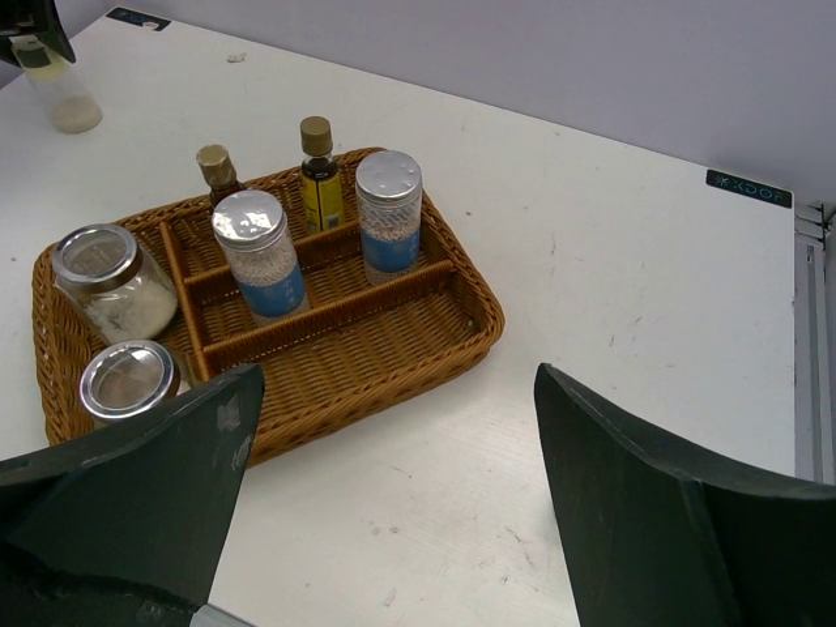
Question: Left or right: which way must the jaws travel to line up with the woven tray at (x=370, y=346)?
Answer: Left.

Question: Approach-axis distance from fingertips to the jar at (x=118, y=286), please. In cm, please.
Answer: Approximately 22.0 cm.

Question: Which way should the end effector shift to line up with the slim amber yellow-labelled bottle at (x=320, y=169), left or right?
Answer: Left.

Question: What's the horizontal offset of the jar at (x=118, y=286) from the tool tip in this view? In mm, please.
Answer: Left by 257 mm.

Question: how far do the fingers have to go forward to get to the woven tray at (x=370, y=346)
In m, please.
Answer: Approximately 0.228 m.

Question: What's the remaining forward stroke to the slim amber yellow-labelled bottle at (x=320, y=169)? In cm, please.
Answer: Approximately 34.5 cm.

